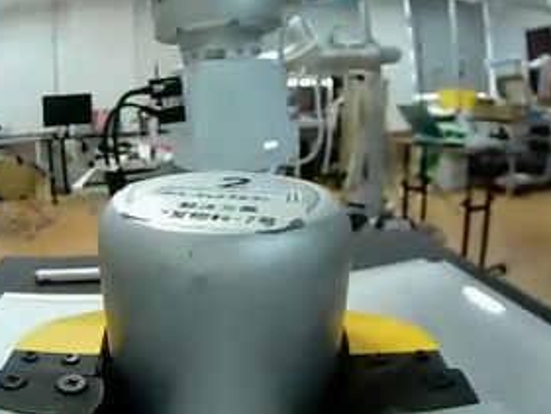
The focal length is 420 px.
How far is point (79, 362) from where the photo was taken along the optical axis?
0.078 metres

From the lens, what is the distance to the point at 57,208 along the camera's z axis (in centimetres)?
393.3

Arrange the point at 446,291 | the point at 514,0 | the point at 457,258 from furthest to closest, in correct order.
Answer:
the point at 514,0 → the point at 457,258 → the point at 446,291

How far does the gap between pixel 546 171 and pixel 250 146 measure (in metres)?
4.466

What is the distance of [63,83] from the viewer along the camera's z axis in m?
4.381

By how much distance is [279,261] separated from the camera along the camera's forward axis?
0.227 ft

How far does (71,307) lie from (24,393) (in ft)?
1.384

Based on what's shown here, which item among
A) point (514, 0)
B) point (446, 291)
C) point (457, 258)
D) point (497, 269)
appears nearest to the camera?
point (446, 291)

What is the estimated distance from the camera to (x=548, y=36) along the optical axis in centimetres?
444.4

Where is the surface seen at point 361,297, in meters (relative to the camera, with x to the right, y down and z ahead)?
(0.099, 0.105, 0.463)

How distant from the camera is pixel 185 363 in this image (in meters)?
0.071

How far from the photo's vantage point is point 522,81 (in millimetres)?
3497

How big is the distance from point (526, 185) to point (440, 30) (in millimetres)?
2094

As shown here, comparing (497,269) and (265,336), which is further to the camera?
(497,269)

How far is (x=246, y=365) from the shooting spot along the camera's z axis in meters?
0.071

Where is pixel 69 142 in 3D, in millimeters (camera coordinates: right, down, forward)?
(-2446, -714, 4479)

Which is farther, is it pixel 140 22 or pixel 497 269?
pixel 140 22

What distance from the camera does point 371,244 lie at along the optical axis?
630 mm

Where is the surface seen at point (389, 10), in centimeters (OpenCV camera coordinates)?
(137.7, -221.7, 431.9)

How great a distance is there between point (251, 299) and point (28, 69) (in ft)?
17.603

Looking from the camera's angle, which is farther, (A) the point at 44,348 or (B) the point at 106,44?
(B) the point at 106,44

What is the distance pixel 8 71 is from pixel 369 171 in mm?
4457

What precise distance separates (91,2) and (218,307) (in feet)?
17.488
